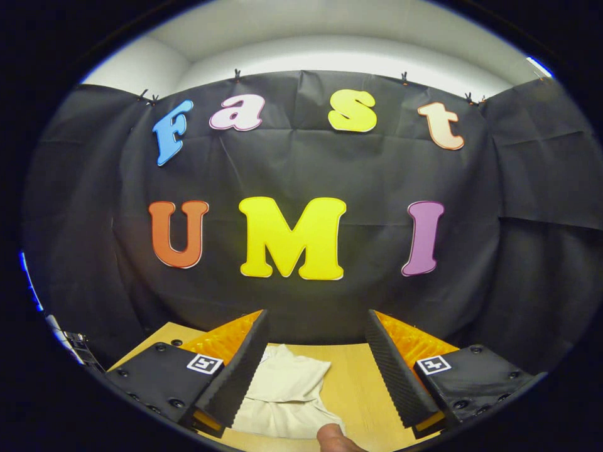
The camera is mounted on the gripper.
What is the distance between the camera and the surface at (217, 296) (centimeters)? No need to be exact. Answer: 68
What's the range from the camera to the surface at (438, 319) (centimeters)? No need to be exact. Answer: 62
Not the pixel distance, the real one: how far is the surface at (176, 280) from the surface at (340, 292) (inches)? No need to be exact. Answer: 26
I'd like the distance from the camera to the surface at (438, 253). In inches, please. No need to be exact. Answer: 24
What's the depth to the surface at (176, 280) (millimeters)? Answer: 690
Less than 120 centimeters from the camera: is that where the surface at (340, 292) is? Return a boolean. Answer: true
